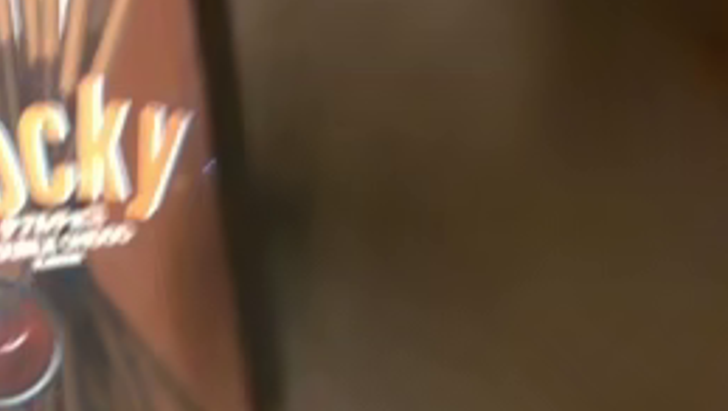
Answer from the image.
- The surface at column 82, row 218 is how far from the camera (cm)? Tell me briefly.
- That's 19.7 cm.
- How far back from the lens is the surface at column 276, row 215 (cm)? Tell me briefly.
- 23.6 cm or so.
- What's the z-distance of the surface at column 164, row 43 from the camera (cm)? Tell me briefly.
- It's 19.9 cm away.
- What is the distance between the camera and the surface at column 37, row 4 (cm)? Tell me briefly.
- About 19.1 cm from the camera.
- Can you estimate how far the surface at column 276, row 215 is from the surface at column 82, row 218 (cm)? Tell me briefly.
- I'd say 5.5 cm.
